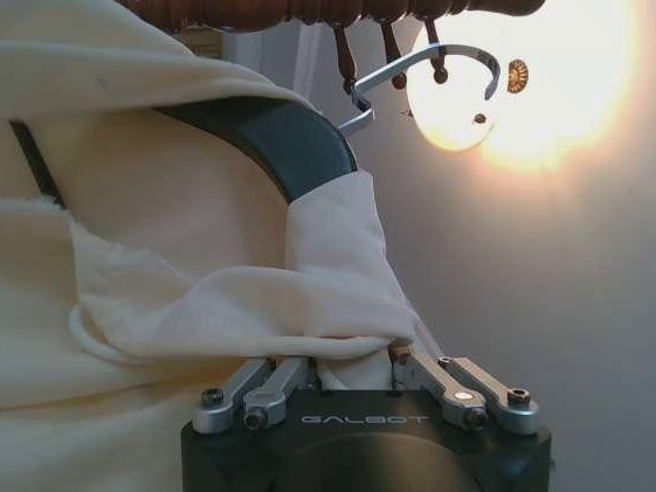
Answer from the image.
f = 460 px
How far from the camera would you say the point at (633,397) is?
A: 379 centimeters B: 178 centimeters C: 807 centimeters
B: 178 centimeters

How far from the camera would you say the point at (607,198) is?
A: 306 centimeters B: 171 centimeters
B: 171 centimeters

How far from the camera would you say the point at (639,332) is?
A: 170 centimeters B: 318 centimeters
A: 170 centimeters

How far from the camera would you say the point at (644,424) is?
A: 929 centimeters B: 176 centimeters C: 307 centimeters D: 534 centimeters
B: 176 centimeters

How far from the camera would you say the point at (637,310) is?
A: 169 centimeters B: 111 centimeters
A: 169 centimeters

